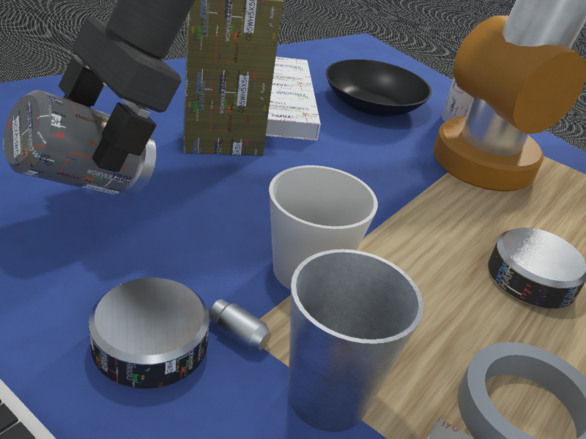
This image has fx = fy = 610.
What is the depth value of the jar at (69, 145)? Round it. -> About 47 cm.
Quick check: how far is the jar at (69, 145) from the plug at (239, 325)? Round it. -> About 19 cm.
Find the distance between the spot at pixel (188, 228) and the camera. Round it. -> About 58 cm.
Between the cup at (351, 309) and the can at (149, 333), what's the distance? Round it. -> About 14 cm.
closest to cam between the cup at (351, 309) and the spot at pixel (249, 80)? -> The cup at (351, 309).
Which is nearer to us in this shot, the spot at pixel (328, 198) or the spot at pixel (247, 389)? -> The spot at pixel (247, 389).
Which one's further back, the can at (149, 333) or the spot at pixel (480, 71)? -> The spot at pixel (480, 71).
